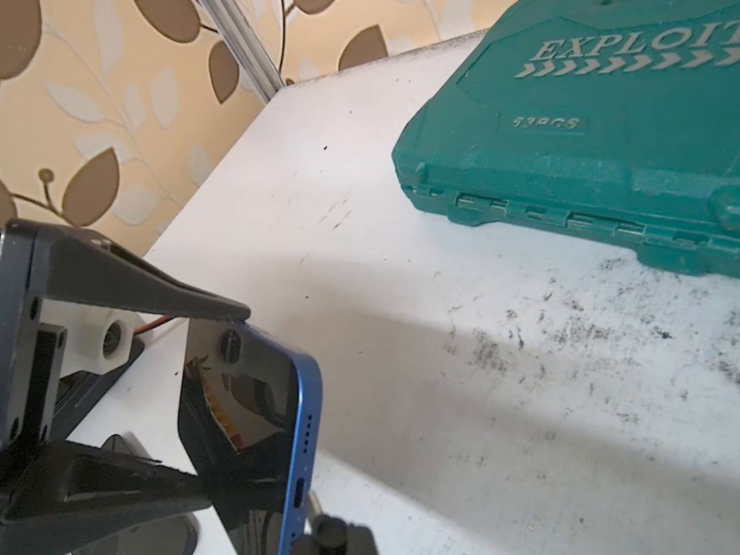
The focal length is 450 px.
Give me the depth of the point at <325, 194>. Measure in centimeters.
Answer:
45.5
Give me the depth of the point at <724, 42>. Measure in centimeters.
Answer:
25.3
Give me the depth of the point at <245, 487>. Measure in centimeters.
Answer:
15.5
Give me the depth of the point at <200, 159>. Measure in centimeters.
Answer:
71.4
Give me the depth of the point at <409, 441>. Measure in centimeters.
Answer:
24.6
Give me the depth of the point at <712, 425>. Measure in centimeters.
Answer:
19.6
